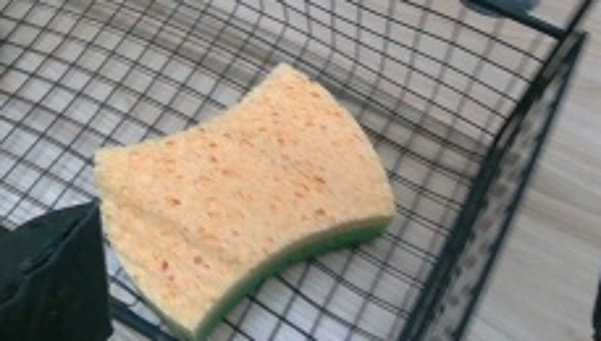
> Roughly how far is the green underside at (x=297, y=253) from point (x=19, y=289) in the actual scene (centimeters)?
I get 14.0 cm.
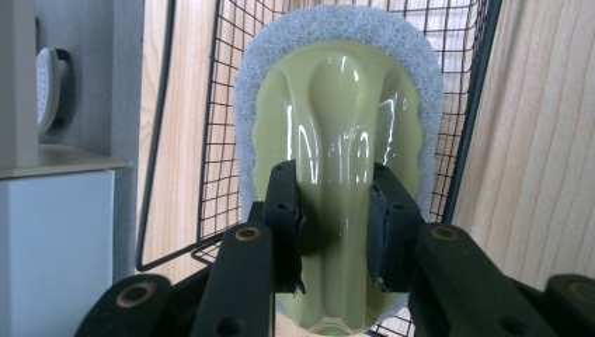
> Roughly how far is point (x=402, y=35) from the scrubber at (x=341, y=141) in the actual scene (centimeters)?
I get 4.2 cm.
